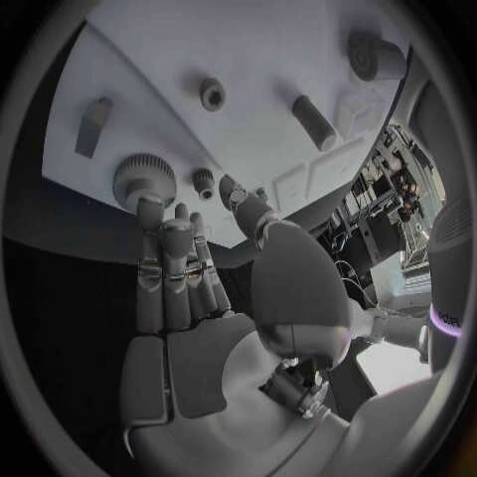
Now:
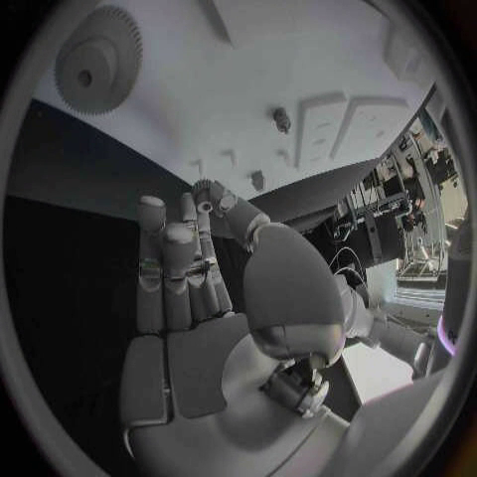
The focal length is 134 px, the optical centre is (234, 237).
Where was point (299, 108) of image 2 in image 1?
[273, 183]
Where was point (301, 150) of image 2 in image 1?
[280, 203]
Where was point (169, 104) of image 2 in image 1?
[190, 202]
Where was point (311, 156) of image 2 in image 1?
[289, 203]
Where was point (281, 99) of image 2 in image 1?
[260, 183]
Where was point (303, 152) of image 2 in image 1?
[282, 203]
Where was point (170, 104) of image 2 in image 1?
[191, 202]
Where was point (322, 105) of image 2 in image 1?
[289, 177]
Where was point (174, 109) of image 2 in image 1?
[193, 204]
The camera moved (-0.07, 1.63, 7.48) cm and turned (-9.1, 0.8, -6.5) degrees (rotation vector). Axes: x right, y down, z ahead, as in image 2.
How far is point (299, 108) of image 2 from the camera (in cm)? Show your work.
Same point in image 1: (273, 183)
Lens distortion: too large to triangulate
Depth ≈ 10.1 cm
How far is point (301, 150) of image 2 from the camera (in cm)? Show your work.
Same point in image 1: (280, 203)
Lens distortion: too large to triangulate
Depth ≈ 15.5 cm
